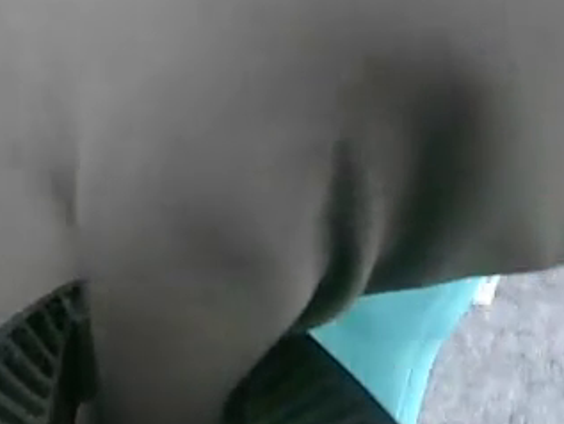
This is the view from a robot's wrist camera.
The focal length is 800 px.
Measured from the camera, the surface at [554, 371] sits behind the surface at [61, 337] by 18 cm.
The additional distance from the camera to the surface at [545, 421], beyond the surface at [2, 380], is 20 cm.
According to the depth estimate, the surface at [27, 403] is 10 cm from the camera.
